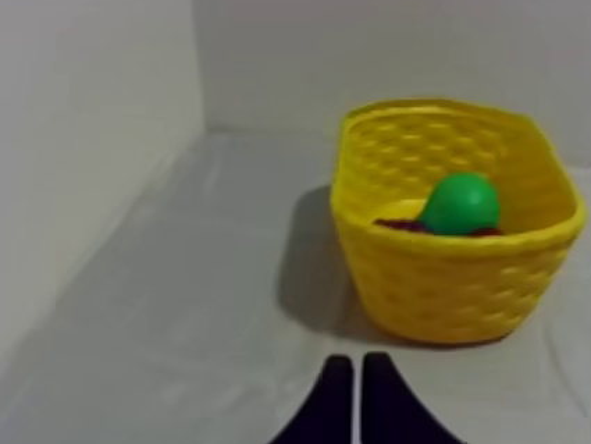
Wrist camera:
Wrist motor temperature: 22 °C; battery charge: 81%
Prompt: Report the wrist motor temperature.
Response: 22 °C

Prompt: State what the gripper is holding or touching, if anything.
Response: The gripper isn't holding or touching anything.

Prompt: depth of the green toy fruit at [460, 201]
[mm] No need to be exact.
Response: 481

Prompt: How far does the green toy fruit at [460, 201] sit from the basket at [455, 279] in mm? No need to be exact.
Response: 153

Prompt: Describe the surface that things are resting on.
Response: A plain white or light grey surface.

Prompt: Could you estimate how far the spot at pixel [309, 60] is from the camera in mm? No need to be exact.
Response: 723

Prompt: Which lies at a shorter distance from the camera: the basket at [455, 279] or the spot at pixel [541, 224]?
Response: basket at [455, 279]

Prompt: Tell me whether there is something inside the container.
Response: Yes, there is something inside it.

